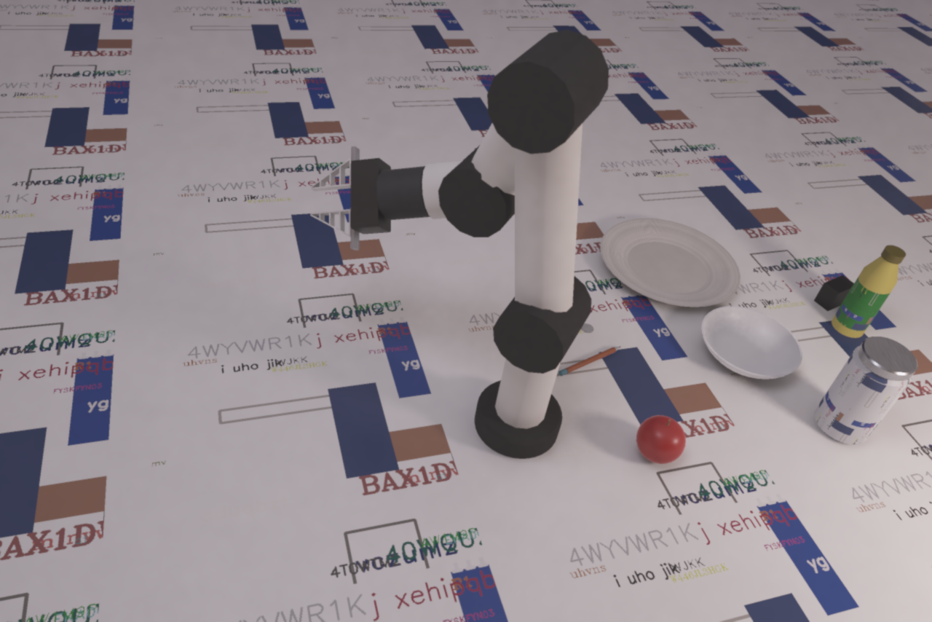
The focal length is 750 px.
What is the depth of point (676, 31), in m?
2.11
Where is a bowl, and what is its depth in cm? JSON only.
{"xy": [751, 342], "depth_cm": 115.1}
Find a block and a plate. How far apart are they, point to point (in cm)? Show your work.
Block: at (834, 293), depth ≈ 121.9 cm
Plate: at (670, 262), depth ≈ 128.1 cm
Gap in the image plane ≈ 25.6 cm
Depth gap = 128.1 - 121.9 = 6.2 cm
Straight-line distance = sqrt(gap in the image plane^2 + depth gap^2) = sqrt(25.6^2 + 6.2^2) = 26.3 cm
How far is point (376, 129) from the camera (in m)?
1.51
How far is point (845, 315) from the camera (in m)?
1.18
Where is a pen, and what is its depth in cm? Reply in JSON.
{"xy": [587, 360], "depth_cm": 107.3}
